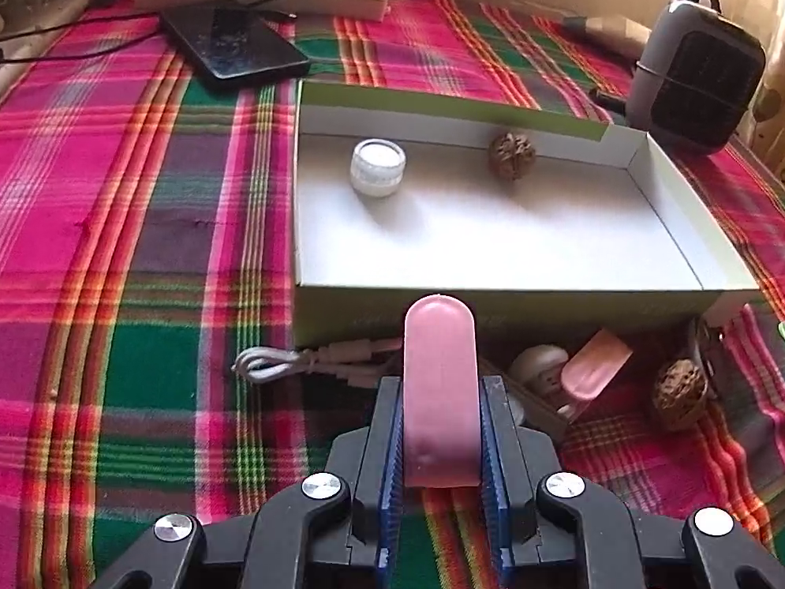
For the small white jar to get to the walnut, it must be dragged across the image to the right.
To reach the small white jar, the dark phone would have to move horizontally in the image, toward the right.
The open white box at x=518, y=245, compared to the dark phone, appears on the right side in the image.
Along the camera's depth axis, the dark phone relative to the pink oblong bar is farther.
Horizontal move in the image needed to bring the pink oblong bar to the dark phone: left.
